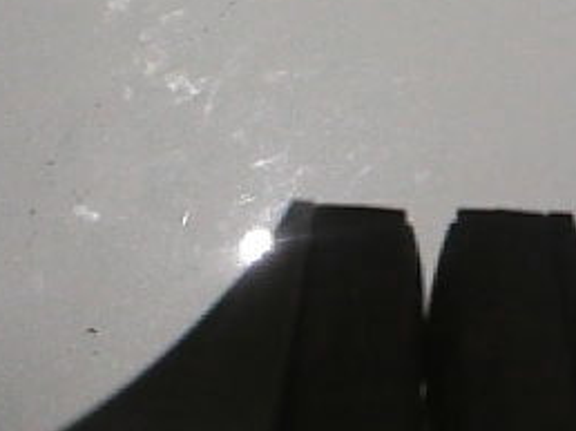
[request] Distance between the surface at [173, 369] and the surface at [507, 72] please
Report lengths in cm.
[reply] 35.8
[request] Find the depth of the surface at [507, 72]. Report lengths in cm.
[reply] 42.9
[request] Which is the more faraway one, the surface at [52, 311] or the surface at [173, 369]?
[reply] surface at [52, 311]
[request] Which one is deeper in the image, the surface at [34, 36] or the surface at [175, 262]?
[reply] surface at [34, 36]
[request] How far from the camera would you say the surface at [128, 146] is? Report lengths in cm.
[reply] 41.9
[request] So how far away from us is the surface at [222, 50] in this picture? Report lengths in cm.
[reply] 44.2
